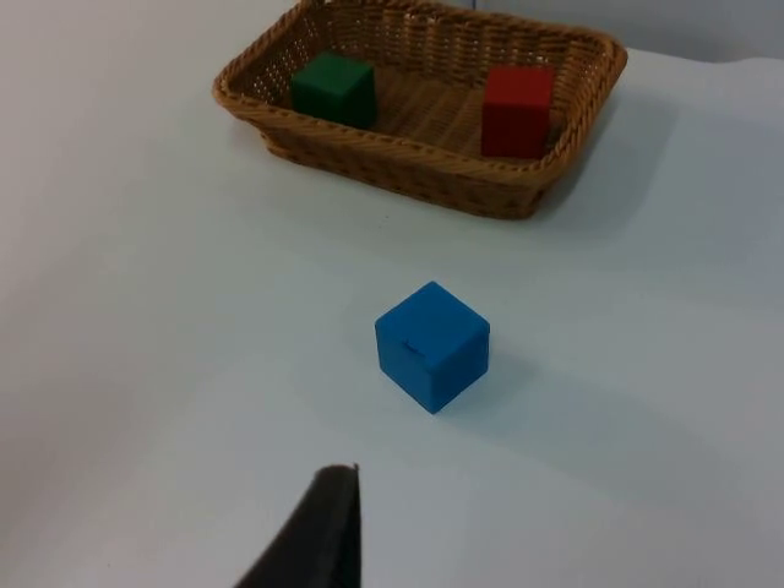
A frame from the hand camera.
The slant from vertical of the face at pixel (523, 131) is 1°.
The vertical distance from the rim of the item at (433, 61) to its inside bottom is 0.06 metres.
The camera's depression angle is 48°.
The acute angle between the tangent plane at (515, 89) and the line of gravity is 89°.
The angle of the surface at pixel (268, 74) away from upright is 13°.
